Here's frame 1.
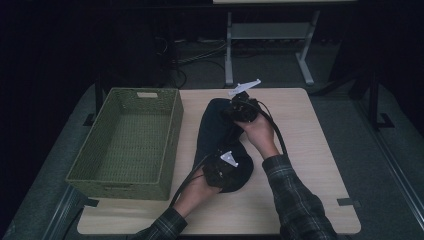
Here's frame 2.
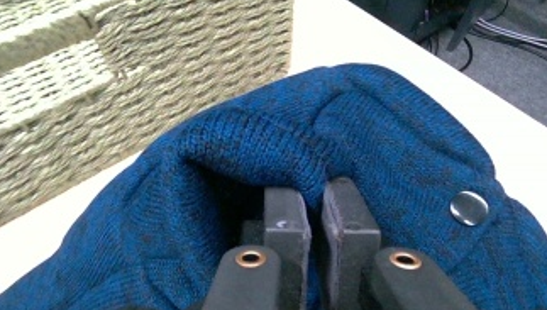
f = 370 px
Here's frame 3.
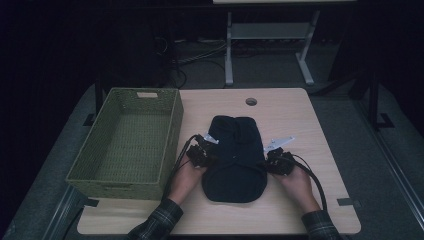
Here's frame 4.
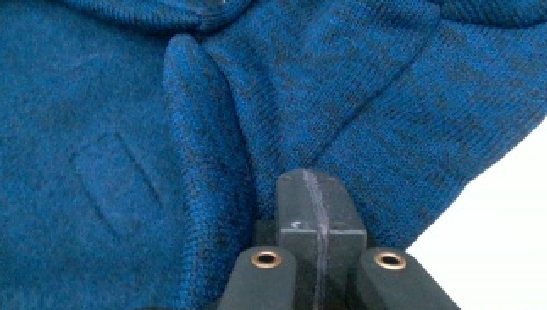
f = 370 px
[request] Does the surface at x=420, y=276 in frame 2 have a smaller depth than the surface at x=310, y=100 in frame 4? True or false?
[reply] True.
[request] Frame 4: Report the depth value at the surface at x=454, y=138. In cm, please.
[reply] 10.5 centimetres.
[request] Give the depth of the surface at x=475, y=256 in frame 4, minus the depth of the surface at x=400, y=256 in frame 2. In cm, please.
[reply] 4.1 centimetres.
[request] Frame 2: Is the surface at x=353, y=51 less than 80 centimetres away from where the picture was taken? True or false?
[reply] True.
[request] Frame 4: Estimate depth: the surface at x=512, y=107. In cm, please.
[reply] 10.6 centimetres.
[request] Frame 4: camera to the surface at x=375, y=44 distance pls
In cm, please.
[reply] 13.2 centimetres.
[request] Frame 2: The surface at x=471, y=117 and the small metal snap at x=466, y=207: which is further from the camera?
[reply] The surface at x=471, y=117.
